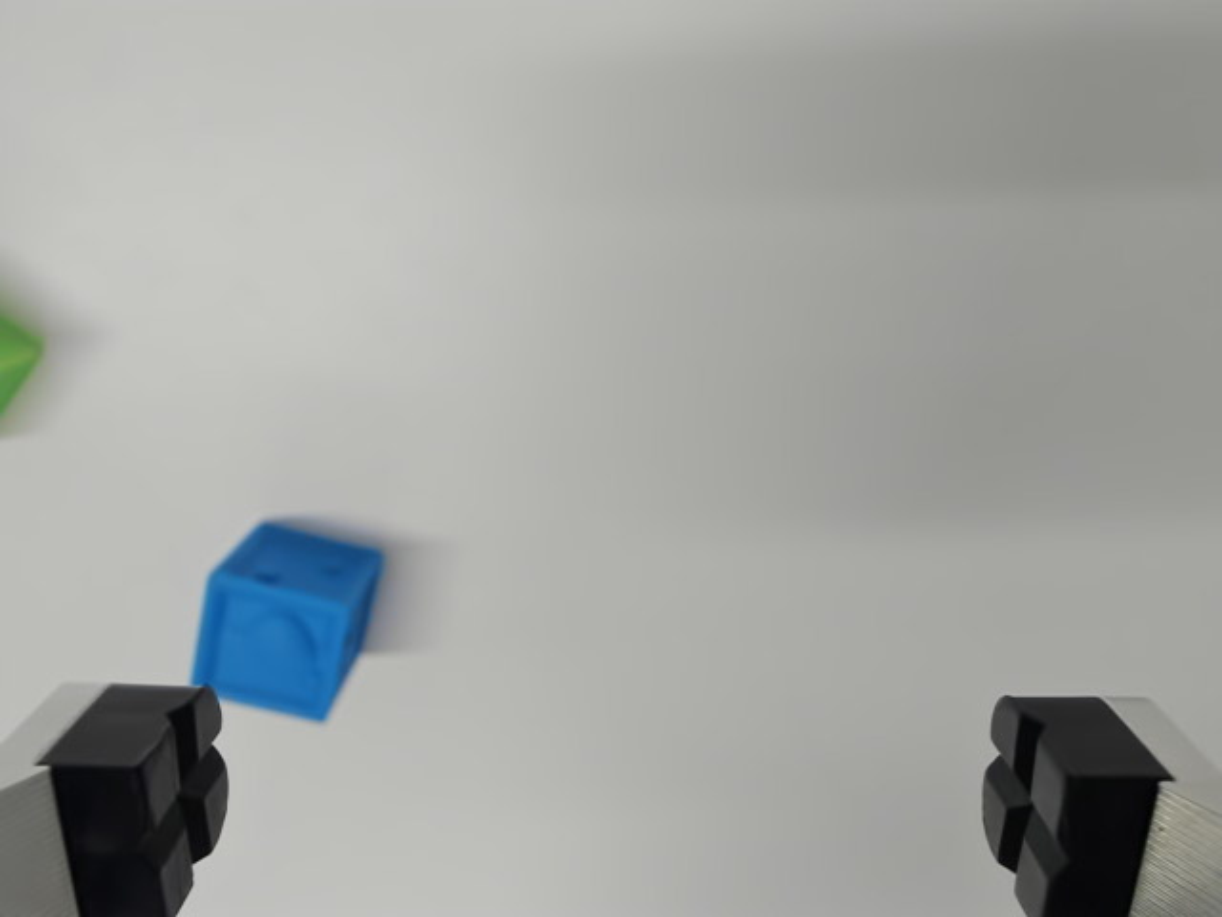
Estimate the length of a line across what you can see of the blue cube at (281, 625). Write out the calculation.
True size ≈ 7.2 cm
Endpoints: (262, 705), (305, 533)
Size in the image = √((305 - 262)² + (705 - 533)²) = 177 px
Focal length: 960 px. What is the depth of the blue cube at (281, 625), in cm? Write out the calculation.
Depth = focal length × true size / size in the image = 960 × 7.2 / 177 = 39.1 cm
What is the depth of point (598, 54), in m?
0.357
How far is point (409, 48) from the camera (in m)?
0.356
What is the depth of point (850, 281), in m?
0.383
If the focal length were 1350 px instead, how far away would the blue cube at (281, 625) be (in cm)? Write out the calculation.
Depth = focal length × true size / size in the image = 1350 × 7.2 / 177 = 54.9 cm
